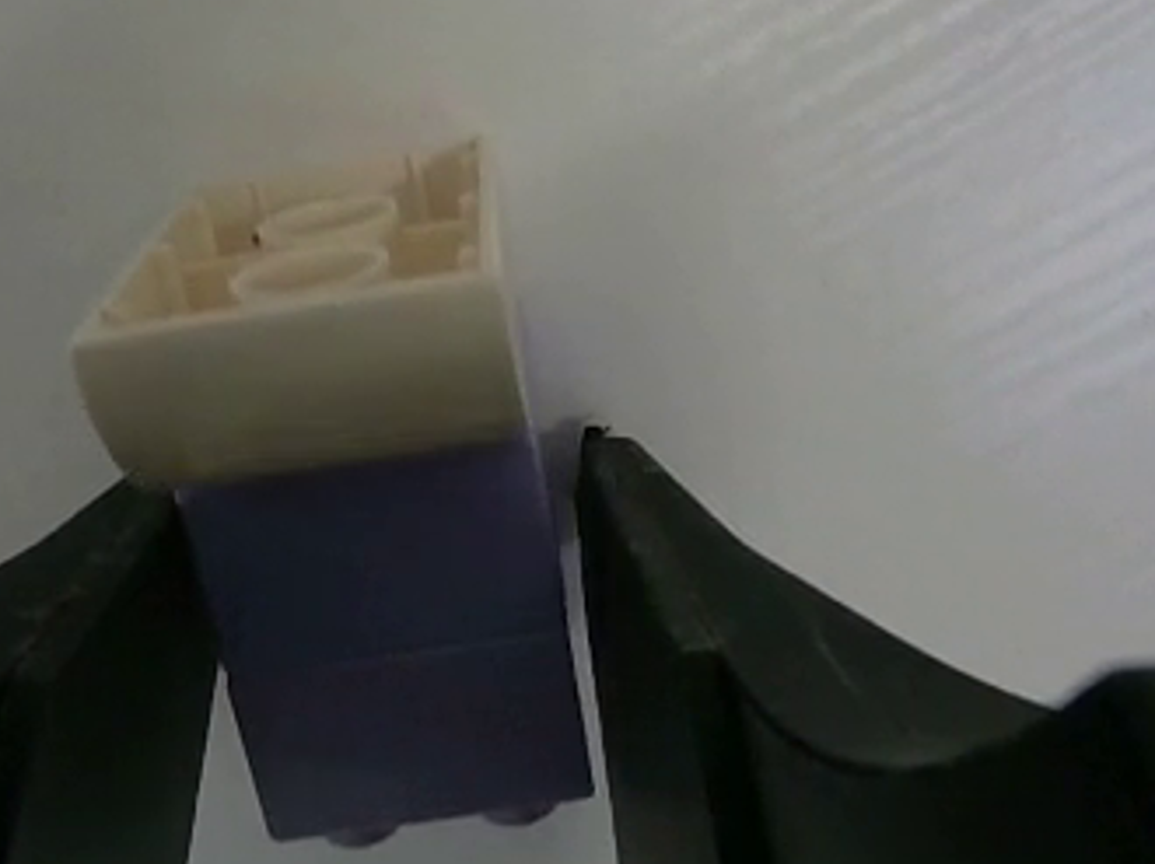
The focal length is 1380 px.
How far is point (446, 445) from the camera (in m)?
0.111
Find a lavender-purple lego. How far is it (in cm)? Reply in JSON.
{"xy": [383, 592], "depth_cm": 11.8}
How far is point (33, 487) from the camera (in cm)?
15.2
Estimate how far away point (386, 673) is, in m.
0.122
